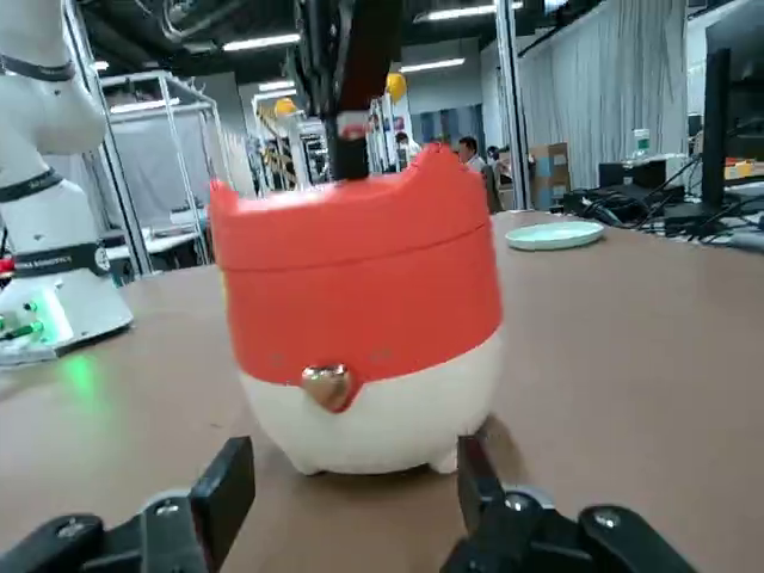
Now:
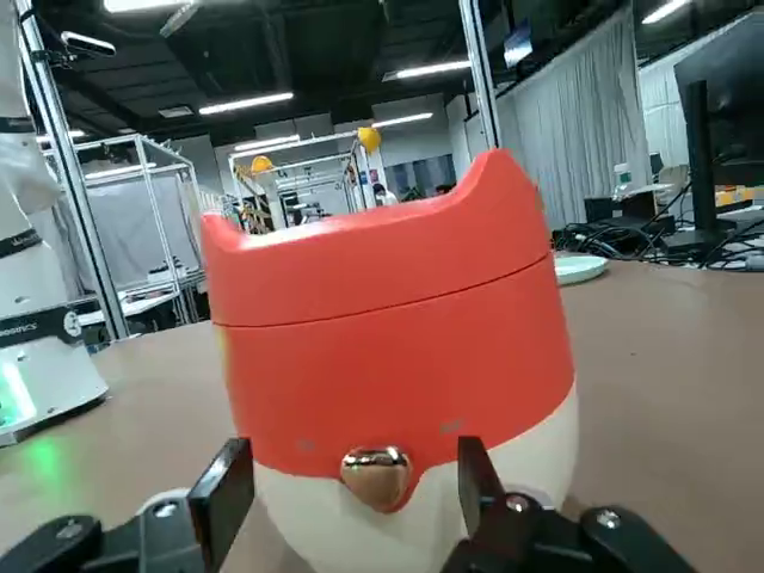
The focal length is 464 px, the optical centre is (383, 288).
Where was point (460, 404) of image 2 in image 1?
[392, 338]
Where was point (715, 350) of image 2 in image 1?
[666, 317]
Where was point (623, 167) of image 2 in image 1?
[643, 133]
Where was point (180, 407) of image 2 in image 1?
[196, 337]
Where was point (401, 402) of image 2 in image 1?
[348, 334]
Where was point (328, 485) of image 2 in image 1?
[292, 390]
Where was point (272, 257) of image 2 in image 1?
[258, 220]
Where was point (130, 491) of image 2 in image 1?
[152, 400]
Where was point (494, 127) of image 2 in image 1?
[515, 86]
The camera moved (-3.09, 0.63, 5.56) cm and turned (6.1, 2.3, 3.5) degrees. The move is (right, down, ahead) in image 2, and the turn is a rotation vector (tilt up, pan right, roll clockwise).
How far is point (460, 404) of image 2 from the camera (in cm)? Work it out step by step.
In image 1: (392, 338)
Lens distortion: small
Corrected for the turn = (392, 338) rotated by (-6.1, -2.3, -3.5) degrees = (378, 389)
Parallax in x = 378 - 460 = -82 px
Pixels from centre = 378 - 383 = -5 px
Depth = (focal length * move right - pixels from centre * move ahead) / parallax = (464 * (-3.09) - (-5) * 5.56) / (-82) = (-1433.76 - (-27.8)) / (-82) = -1405.96 / (-82) = 17.1 cm
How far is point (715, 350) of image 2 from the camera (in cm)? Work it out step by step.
In image 1: (666, 317)
Lens distortion: small
Corrected for the turn = (666, 317) rotated by (-6.1, -2.3, -3.5) degrees = (646, 349)
Parallax in x = 646 - 715 = -69 px
Pixels from centre = 646 - 383 = 263 px
Depth = (focal length * move right - pixels from centre * move ahead) / parallax = (464 * (-3.09) - 263 * 5.56) / (-69) = (-1433.76 - 1462.28) / (-69) = -2896.04 / (-69) = 42.0 cm
